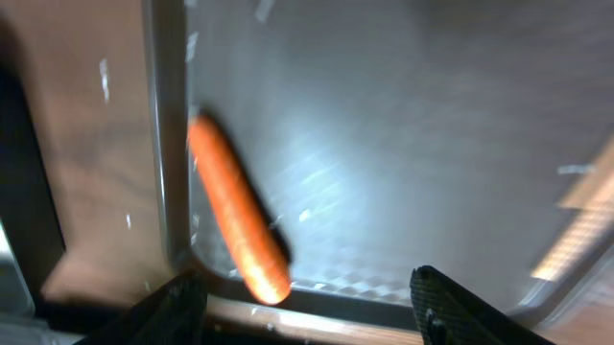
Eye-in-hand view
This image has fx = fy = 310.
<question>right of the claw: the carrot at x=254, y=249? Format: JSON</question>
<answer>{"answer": false}</answer>
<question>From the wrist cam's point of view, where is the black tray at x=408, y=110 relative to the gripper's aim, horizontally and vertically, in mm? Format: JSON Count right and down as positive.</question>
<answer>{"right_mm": 55, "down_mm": -28}</answer>
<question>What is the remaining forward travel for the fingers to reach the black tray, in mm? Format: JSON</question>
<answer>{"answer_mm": 98}</answer>
